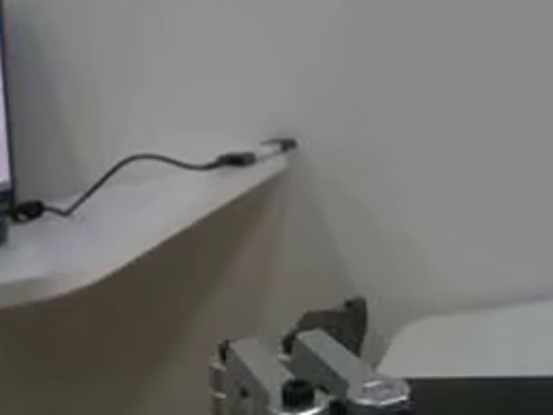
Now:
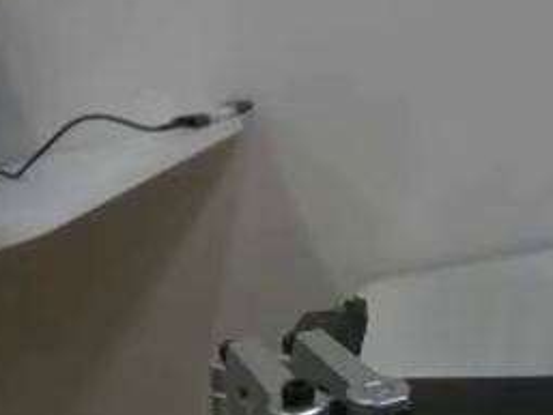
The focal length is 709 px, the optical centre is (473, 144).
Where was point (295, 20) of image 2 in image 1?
[340, 60]
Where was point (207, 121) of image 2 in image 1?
[252, 160]
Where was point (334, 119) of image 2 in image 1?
[377, 158]
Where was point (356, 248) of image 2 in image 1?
[396, 288]
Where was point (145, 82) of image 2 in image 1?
[191, 119]
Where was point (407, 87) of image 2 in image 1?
[450, 127]
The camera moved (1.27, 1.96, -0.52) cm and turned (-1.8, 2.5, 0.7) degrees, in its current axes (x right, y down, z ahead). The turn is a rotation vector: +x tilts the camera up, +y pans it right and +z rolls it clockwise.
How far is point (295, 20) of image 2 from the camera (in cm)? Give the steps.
Same point in image 1: (340, 60)
Lens distortion: small
With the camera's turn undone = (340, 60) rotated by (1.8, -2.5, -0.7) degrees = (306, 38)
Parallax in y = 38 - 20 = 18 px
Pixels from centre = 38 - 144 = -106 px
Depth = (focal length · move down - pixels from centre · move ahead) / parallax = (709 · 1.96 - (-106) · (-0.52)) / 18 = (1389.64 - 55.12) / 18 = 1334.52 / 18 = 74.1 cm
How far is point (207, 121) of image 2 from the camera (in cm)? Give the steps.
Same point in image 1: (252, 160)
Lens distortion: small
With the camera's turn undone = (252, 160) rotated by (1.8, -2.5, -0.7) degrees = (218, 141)
Parallax in y = 141 - 121 = 20 px
Pixels from centre = 141 - 144 = -3 px
Depth = (focal length · move down - pixels from centre · move ahead) / parallax = (709 · 1.96 - (-3) · (-0.52)) / 20 = (1389.64 - 1.56) / 20 = 1388.08 / 20 = 69.4 cm
